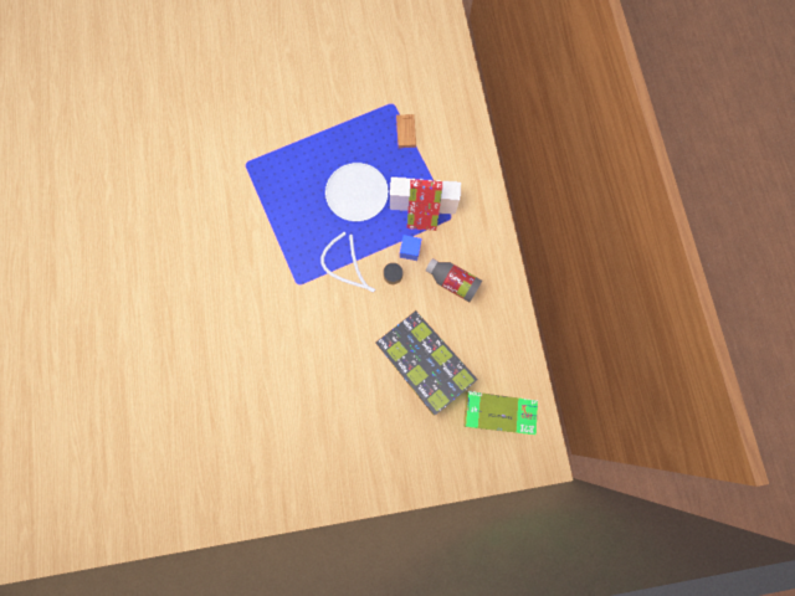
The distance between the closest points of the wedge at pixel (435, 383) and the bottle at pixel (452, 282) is 7 cm.
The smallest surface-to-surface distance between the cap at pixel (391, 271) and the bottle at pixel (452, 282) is 4 cm.
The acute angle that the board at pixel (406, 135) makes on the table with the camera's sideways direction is 87 degrees.
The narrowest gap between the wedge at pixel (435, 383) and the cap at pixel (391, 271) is 7 cm.
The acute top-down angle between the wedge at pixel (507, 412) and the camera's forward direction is 85 degrees.
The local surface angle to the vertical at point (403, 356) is 77 degrees.
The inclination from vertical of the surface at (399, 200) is 2 degrees.
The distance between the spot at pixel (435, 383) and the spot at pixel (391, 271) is 24 cm.
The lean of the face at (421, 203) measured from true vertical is 19 degrees.
